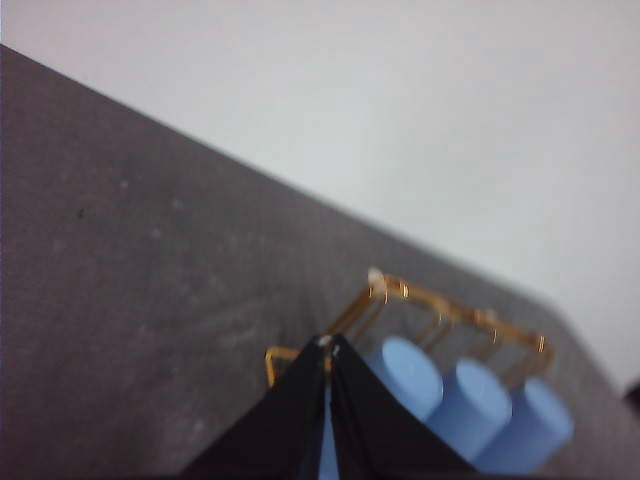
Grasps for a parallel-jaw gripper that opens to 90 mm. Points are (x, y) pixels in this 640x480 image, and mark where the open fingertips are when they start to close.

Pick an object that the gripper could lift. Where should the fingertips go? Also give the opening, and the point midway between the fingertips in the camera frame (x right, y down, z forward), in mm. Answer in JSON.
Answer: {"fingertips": [[257, 346], [286, 373]], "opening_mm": 38, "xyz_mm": [-53, 114, 433]}

